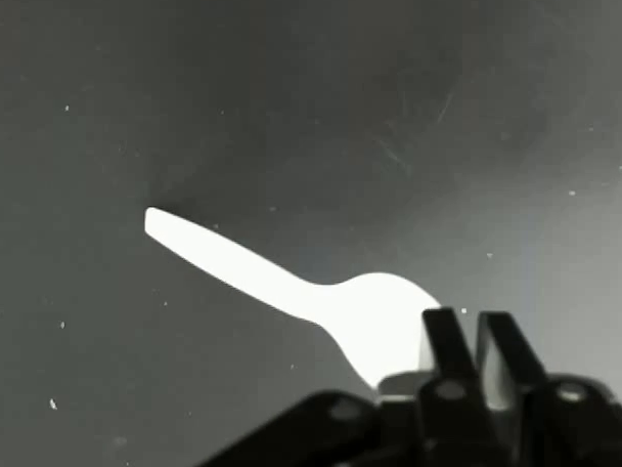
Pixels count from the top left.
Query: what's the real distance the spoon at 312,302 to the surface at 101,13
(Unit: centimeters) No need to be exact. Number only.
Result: 12
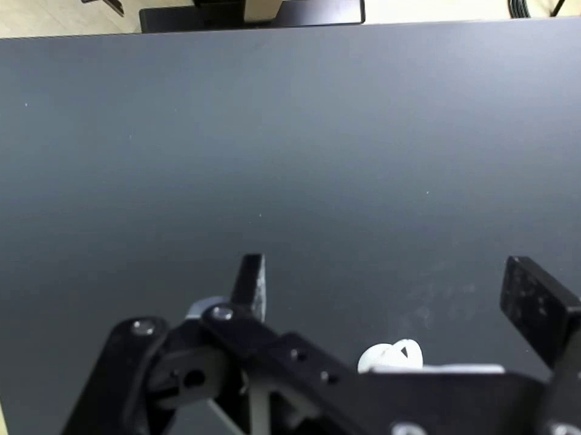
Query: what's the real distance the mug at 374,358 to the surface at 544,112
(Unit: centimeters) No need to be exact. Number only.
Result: 40
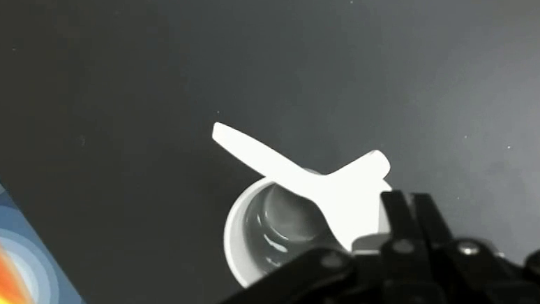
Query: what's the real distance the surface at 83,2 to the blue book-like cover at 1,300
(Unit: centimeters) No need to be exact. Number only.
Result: 47
